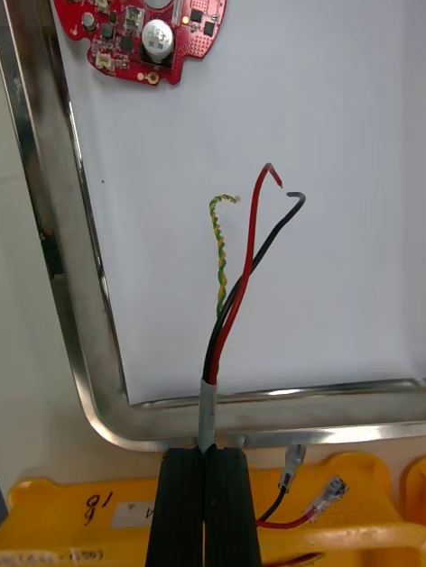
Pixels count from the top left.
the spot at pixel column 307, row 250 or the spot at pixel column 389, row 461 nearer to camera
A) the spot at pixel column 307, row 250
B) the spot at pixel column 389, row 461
A
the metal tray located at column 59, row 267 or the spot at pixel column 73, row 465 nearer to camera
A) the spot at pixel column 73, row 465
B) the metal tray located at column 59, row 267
B
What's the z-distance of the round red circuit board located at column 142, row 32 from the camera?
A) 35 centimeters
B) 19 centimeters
B
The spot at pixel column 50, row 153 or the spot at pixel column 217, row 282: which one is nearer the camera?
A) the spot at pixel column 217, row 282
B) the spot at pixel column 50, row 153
B
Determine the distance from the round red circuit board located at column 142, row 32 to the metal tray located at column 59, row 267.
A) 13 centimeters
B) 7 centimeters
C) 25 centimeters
A
